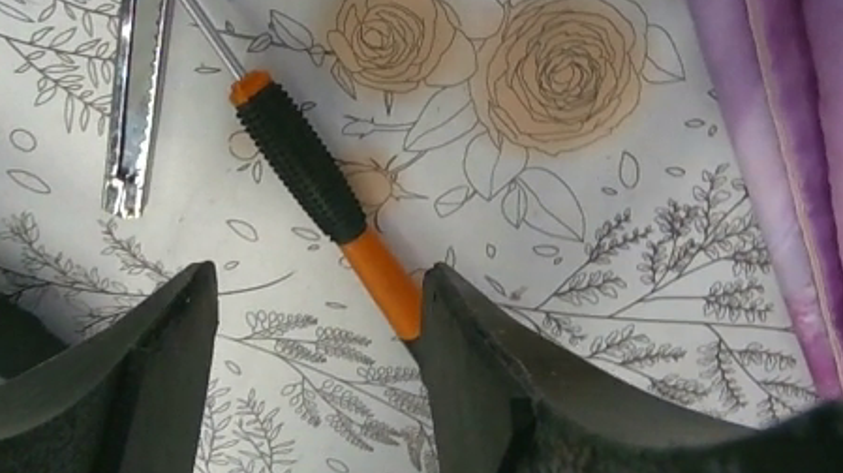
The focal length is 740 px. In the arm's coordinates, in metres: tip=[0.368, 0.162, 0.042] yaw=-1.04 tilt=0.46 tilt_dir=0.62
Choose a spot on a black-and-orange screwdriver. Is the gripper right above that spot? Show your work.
Black-and-orange screwdriver: pixel (286, 137)
Where the gripper would land: (323, 213)
Error right in the picture ≈ -0.008 m
Error up in the picture ≈ 0.018 m
Picture right, in the arm's axes = (cos(yaw), sin(yaw)) = (cos(-1.04), sin(-1.04)) = (0.506, -0.862)
Picture up, in the arm's axes = (-sin(yaw), cos(yaw)) = (0.862, 0.506)
Move = error right × picture right + error up × picture up = -0.008 × (0.506, -0.862) + 0.018 × (0.862, 0.506) = (0.011, 0.016) m
Goal = tip + move = (0.368, 0.162) + (0.011, 0.016) = (0.379, 0.178) m
Length of the move = √(0.011² + 0.016²) = 0.019 m
Lined up (within 0.02 m)? 0.019 < 0.02, so yes
